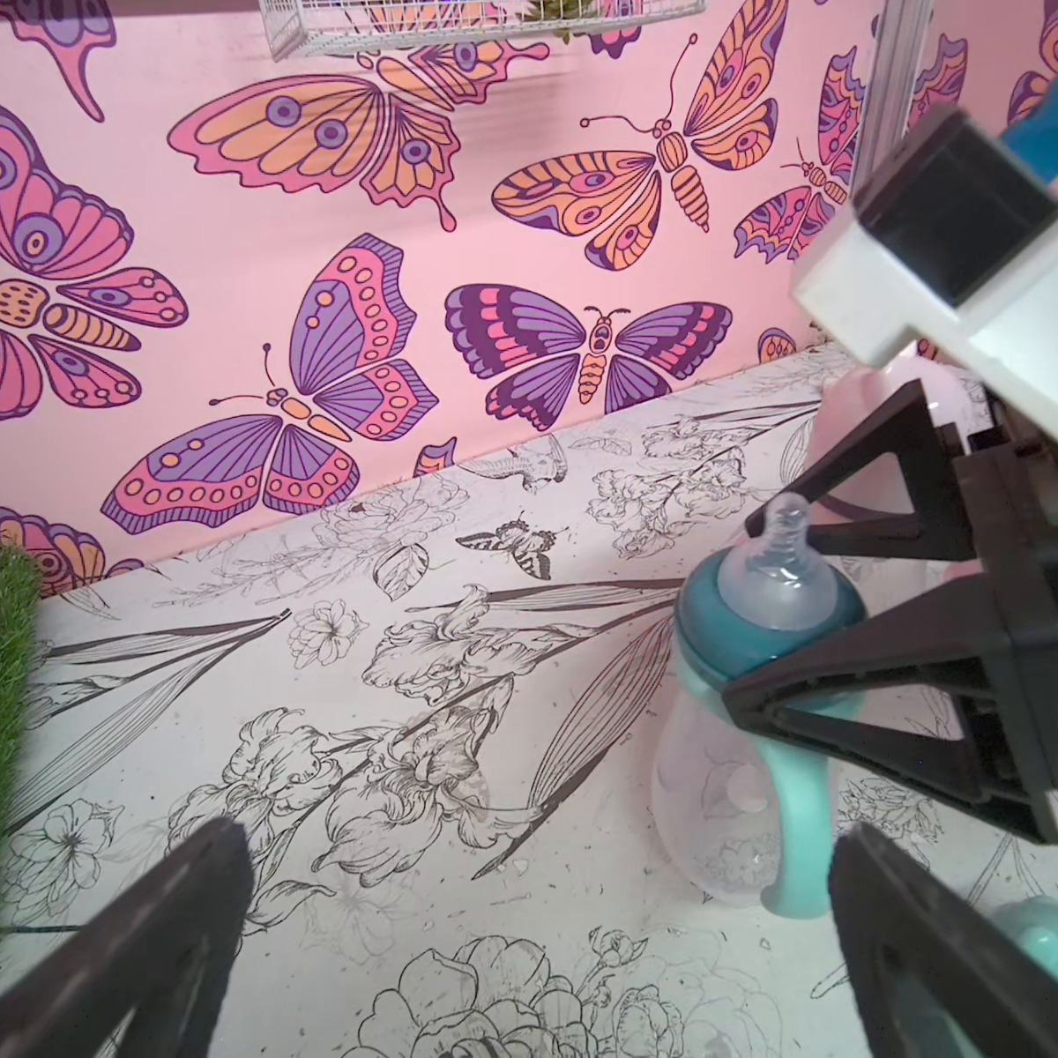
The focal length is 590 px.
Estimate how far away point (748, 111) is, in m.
0.65
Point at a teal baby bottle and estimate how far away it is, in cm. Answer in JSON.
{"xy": [791, 600], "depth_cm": 20.1}
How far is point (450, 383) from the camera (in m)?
0.62
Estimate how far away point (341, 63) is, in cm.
46.6
